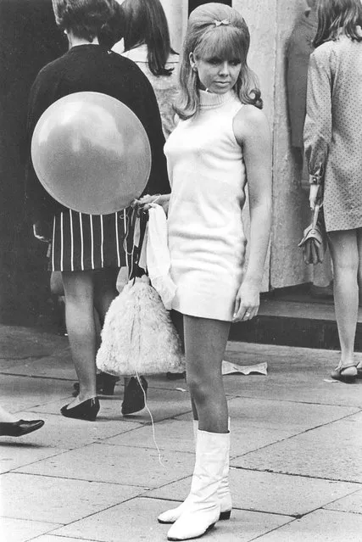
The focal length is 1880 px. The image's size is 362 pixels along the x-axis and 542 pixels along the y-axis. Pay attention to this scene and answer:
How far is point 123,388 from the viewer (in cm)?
1044

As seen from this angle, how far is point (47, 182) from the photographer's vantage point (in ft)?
24.8

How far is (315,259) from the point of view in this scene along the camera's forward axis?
10.6 m

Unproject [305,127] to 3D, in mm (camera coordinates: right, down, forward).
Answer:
(702, -807, 10601)

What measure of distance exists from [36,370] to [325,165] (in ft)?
7.06

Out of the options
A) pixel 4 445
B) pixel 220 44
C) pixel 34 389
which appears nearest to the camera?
pixel 220 44

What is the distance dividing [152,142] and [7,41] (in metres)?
3.52

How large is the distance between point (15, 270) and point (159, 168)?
398 centimetres

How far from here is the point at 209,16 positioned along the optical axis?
6.59 metres

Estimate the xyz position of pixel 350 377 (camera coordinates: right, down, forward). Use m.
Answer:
(0.95, 0.60, 10.60)

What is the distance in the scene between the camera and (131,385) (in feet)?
30.8

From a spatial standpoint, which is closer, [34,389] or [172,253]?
[172,253]

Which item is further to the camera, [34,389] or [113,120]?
[34,389]

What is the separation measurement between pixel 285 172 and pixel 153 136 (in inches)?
152

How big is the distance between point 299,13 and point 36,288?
2.63 metres

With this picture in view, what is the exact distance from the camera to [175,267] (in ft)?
22.2

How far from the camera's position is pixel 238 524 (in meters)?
6.78

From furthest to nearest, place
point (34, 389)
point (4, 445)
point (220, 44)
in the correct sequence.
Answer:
1. point (34, 389)
2. point (4, 445)
3. point (220, 44)

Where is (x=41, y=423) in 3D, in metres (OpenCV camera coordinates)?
(-0.63, 0.69, 8.51)

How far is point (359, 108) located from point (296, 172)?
8.79 ft

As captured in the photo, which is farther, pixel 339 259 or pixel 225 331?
pixel 339 259

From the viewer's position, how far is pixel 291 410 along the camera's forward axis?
9.59 m

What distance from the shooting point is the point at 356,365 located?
1078 cm
